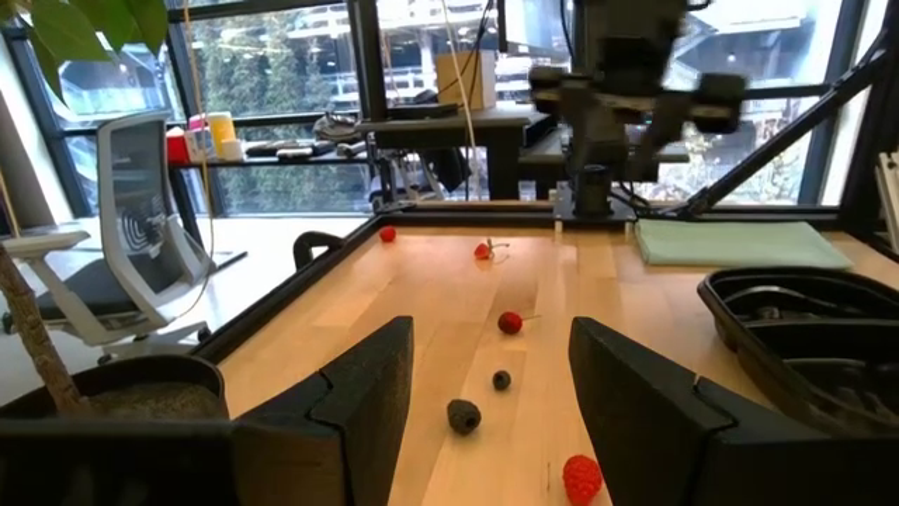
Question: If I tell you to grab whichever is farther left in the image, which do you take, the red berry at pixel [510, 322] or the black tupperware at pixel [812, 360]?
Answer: the red berry

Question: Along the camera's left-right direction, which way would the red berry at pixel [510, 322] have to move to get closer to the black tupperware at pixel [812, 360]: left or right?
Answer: right

